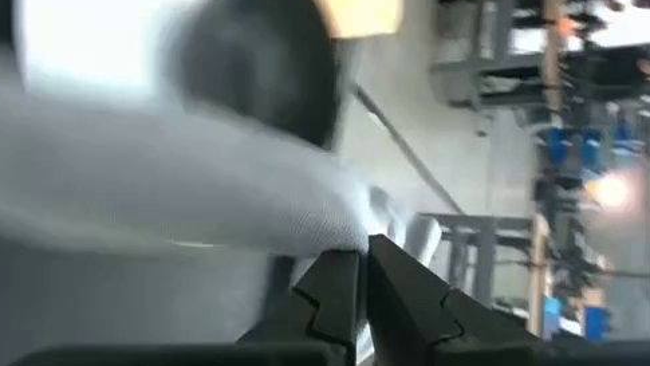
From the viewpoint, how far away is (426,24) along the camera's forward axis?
3231 mm

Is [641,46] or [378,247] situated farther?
[641,46]

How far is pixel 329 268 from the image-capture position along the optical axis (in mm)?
83

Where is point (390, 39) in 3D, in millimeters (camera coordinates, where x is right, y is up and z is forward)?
(405, 884, 2689)

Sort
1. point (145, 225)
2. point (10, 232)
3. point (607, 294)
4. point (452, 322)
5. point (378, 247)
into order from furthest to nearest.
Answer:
point (607, 294), point (10, 232), point (145, 225), point (378, 247), point (452, 322)

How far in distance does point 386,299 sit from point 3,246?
0.792 ft

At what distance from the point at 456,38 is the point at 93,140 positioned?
373.3 centimetres

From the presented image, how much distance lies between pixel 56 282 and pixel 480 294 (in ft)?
9.501

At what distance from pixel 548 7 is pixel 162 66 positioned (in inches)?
133.66

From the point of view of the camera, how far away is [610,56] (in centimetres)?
319.6

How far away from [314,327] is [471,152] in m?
4.429

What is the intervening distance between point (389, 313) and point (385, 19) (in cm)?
40.6

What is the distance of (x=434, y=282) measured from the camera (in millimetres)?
78

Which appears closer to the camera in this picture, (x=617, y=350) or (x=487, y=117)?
(x=617, y=350)

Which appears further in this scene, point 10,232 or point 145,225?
point 10,232

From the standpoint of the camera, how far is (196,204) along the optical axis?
0.114 metres

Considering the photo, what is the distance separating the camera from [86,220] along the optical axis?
121 mm

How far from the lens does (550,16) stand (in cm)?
299.0

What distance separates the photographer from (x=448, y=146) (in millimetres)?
3652

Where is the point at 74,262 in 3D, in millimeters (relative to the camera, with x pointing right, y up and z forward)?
(-154, -49, 268)

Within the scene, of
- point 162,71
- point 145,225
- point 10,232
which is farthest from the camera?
point 162,71

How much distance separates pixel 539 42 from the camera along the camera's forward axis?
319.5 centimetres

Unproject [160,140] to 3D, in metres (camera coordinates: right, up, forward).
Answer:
(-0.046, 0.012, 0.121)
